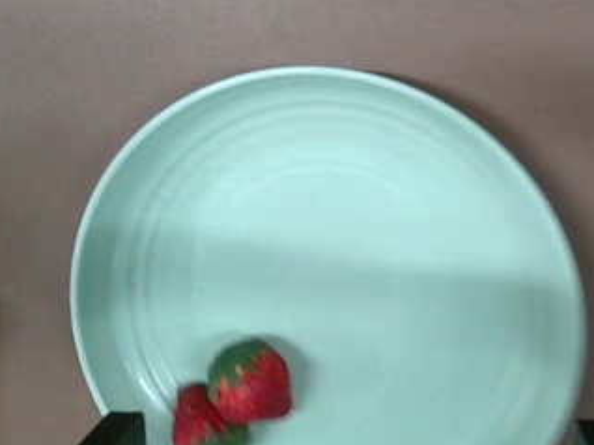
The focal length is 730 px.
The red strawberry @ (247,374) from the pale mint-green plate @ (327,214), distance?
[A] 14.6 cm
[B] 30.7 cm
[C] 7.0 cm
C
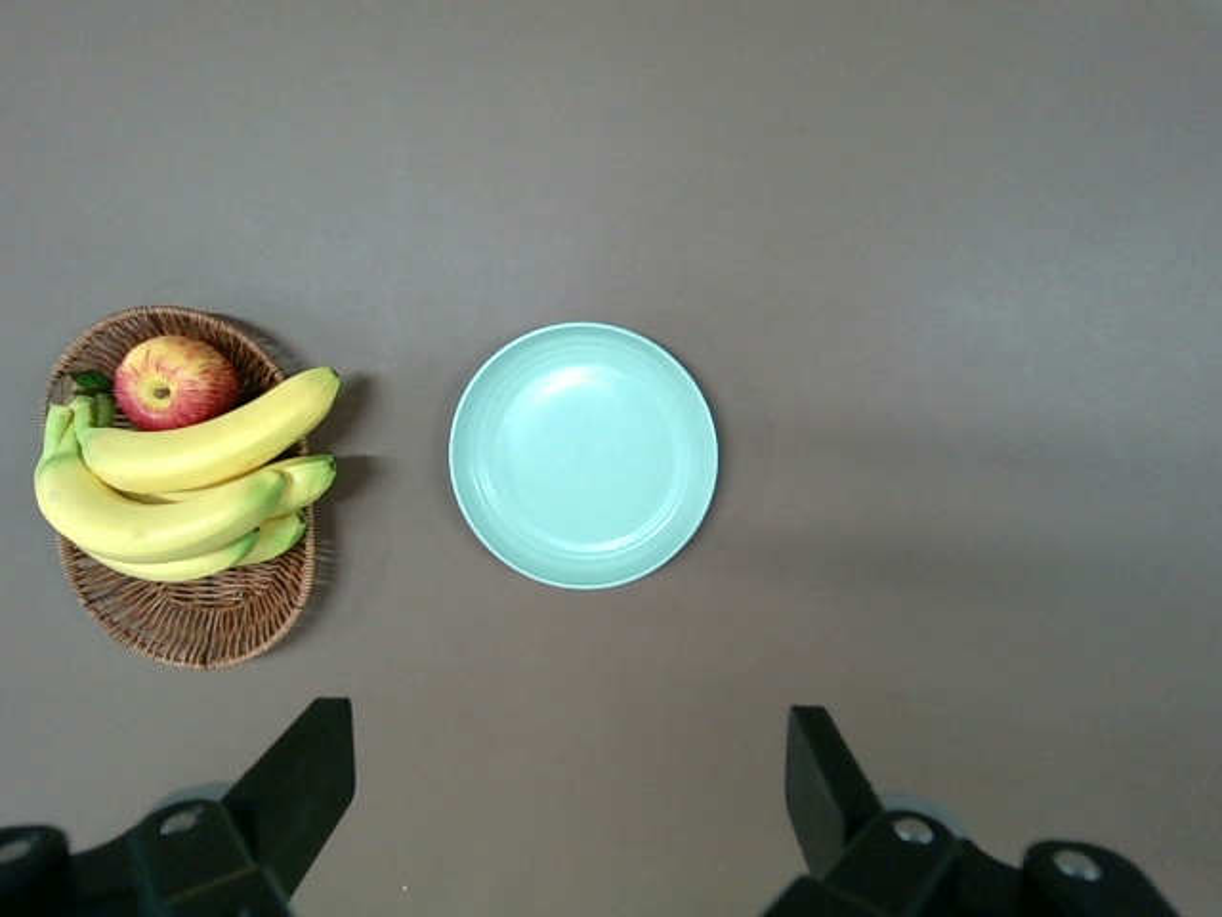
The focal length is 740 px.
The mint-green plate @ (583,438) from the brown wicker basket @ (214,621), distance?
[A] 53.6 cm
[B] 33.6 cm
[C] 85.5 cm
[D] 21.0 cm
B
